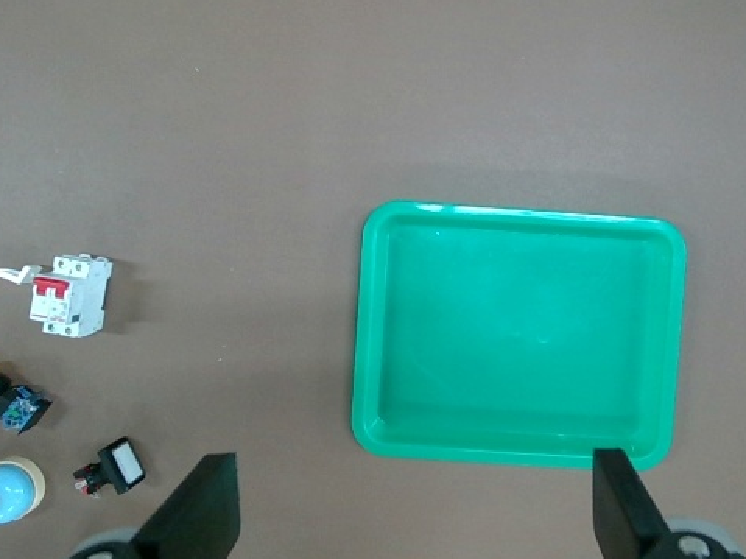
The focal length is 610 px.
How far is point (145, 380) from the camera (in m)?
0.644
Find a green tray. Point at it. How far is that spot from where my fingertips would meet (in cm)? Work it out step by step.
Where the fingertips would meet: at (415, 461), depth ≈ 16.4 cm
Green tray: at (519, 341), depth ≈ 64.6 cm
Ahead = object depth - fingertip depth = 64.6 - 16.4 = 48.2 cm
Right of the fingertips ≈ 7.9 cm
Down from the fingertips ≈ 4.7 cm
Total distance = sqrt(ahead^2 + right^2 + down^2) = sqrt(48.2^2 + 7.9^2 + 4.7^2) = 49.1 cm
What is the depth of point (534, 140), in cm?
63.9
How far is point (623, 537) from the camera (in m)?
0.121
